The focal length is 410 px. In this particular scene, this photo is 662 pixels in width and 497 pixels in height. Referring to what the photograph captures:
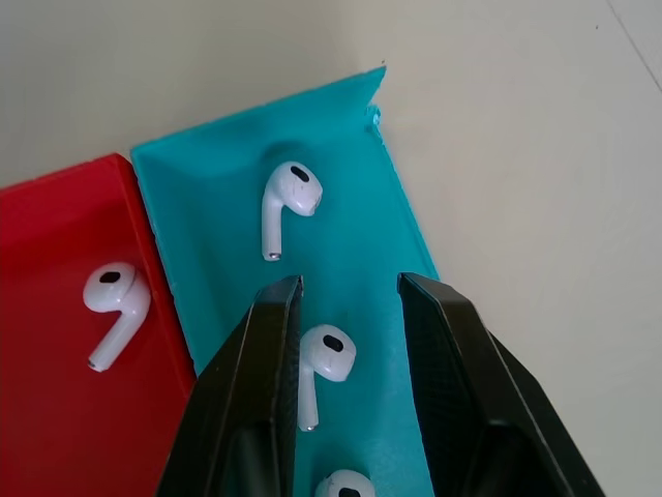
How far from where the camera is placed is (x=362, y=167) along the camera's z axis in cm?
15.3

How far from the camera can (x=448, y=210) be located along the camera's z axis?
0.152 meters

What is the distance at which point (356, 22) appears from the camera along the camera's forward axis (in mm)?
165

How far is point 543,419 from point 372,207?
10.2 centimetres

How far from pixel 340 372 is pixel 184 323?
0.157 ft

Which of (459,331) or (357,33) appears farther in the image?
(357,33)

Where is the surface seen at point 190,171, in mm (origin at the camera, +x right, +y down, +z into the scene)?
(-47, -26, 141)

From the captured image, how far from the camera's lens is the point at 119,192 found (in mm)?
134

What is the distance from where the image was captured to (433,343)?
73 mm

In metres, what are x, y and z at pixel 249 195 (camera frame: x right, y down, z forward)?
(-0.028, -0.019, 0.149)

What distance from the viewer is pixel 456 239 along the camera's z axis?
15.1 centimetres

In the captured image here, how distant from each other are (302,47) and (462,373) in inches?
5.71

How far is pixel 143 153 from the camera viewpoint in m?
0.122

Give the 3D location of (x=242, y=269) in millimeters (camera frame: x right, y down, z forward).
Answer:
(-30, 8, 144)

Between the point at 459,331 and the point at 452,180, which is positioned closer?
the point at 459,331

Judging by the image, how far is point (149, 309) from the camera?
0.139 metres

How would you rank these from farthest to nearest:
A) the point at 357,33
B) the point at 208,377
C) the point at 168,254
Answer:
the point at 357,33 → the point at 168,254 → the point at 208,377

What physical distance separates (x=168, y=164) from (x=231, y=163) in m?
0.022

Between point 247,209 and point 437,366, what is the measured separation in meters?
0.097

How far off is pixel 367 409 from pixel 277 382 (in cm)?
8.0

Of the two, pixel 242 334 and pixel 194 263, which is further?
pixel 194 263

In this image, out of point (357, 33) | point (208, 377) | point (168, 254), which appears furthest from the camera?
point (357, 33)

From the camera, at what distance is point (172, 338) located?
113 mm
